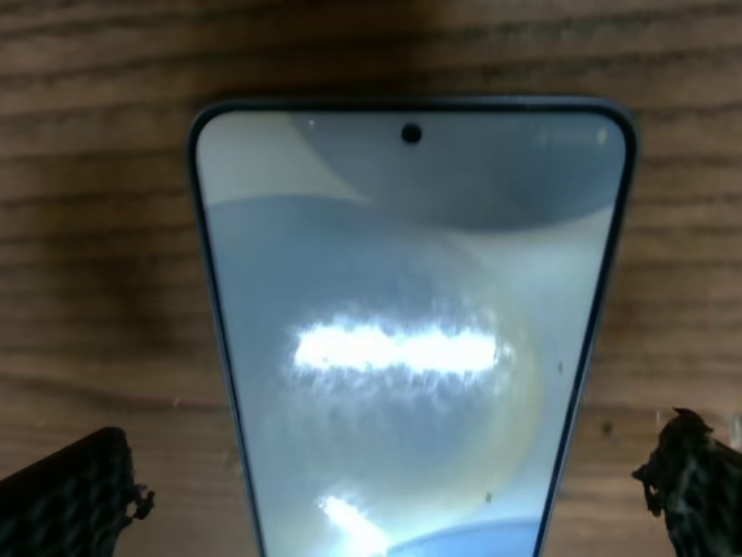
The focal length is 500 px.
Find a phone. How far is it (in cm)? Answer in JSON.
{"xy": [410, 218], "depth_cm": 9.1}
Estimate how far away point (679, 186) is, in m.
0.10
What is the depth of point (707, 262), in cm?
10.2
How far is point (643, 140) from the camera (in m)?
0.09
